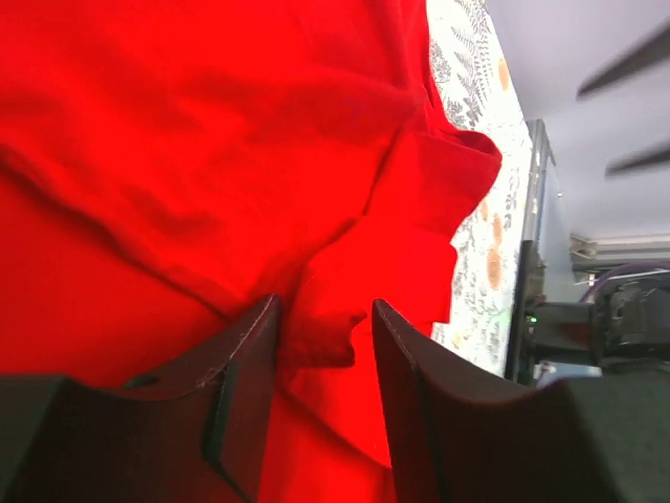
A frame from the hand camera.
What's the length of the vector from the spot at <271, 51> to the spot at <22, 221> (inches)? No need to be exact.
Somewhere around 4 in.
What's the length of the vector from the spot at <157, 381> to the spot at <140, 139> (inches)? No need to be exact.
Somewhere around 3 in.
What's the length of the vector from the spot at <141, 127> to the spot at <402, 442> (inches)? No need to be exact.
Somewhere around 4 in.
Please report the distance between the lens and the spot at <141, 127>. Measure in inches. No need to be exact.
It's 5 in away.
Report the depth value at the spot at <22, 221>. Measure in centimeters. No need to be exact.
Looks like 10 cm.
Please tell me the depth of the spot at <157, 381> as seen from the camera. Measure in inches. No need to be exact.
Around 3 in.
